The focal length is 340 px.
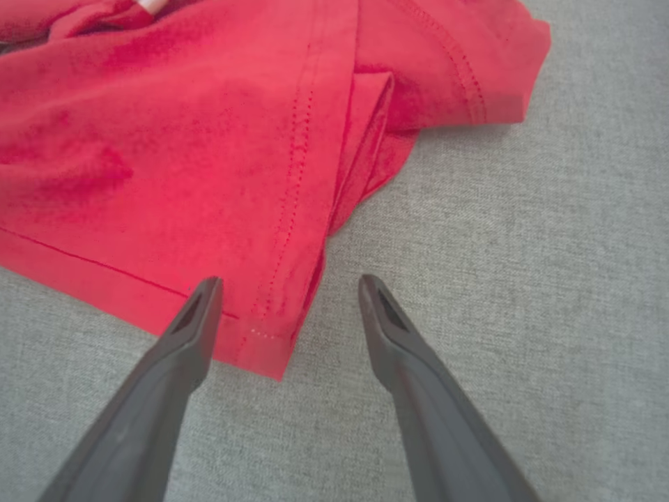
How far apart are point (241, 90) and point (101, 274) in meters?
0.09

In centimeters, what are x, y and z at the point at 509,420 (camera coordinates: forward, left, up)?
(11.7, -6.0, -5.8)

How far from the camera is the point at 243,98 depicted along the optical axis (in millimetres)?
125

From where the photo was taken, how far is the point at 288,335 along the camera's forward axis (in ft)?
0.39

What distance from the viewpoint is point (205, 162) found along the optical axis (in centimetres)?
13.4

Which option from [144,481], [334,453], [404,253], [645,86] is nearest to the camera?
[144,481]

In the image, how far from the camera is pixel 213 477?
11.0 centimetres

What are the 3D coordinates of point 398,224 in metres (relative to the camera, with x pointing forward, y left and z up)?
(0.138, -0.025, 0.010)

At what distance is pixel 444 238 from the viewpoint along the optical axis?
0.447 ft

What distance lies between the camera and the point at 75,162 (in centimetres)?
13.4

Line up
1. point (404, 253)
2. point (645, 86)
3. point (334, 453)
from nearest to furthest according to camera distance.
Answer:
1. point (334, 453)
2. point (404, 253)
3. point (645, 86)

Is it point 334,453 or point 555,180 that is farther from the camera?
point 555,180

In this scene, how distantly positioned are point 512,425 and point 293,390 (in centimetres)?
7.6

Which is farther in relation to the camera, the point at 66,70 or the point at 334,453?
the point at 66,70

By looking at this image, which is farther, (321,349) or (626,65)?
(626,65)

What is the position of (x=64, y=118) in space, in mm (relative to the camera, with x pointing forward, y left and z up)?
(132, 111, 55)

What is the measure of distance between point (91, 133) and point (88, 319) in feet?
0.25

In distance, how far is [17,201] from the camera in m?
0.13

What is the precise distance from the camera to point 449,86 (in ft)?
0.41

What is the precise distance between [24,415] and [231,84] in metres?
0.15

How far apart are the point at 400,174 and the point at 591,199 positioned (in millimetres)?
76

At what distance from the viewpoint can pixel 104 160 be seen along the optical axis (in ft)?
0.45

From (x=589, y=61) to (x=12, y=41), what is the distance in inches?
10.72
